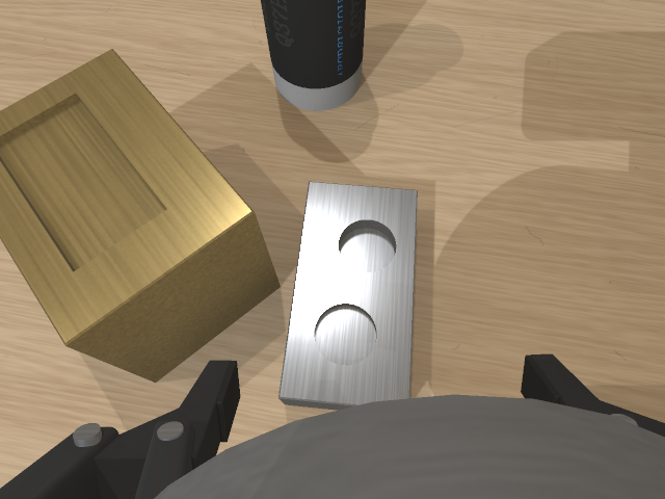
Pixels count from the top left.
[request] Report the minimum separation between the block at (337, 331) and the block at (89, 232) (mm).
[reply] 8
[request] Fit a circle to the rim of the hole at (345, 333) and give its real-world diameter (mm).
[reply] 21
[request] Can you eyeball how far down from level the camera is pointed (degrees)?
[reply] 67
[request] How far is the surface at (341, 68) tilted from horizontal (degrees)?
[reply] 90
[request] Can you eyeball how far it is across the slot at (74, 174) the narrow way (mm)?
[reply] 29
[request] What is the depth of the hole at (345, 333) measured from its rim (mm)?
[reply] 3
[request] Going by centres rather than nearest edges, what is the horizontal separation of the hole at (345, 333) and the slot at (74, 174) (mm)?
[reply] 87
